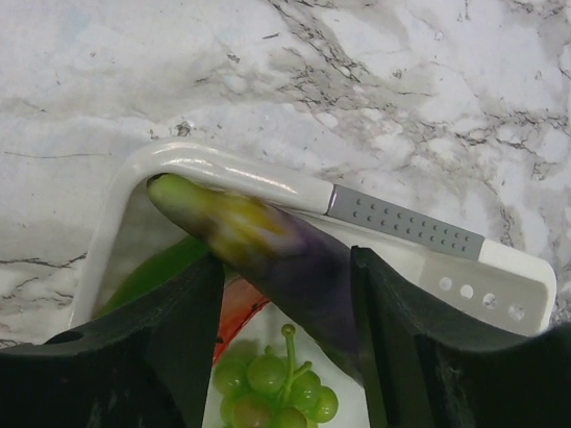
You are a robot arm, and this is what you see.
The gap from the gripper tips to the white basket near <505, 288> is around 13 cm.
